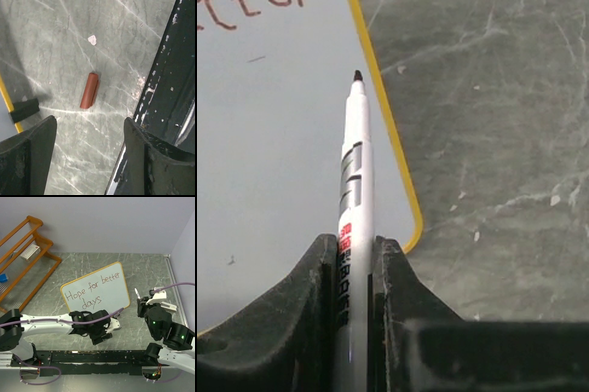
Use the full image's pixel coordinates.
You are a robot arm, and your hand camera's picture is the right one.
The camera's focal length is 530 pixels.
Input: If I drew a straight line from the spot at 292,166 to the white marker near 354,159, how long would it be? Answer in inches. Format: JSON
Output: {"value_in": 7.7}
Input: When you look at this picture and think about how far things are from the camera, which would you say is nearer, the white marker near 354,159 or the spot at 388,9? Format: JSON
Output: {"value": "white marker near 354,159"}
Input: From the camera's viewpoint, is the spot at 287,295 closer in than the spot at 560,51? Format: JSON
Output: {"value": true}
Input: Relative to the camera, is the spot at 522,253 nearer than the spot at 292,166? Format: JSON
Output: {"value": false}
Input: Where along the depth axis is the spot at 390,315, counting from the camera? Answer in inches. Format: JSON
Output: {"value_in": 3.6}
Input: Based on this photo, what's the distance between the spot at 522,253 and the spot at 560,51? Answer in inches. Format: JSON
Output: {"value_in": 8.7}
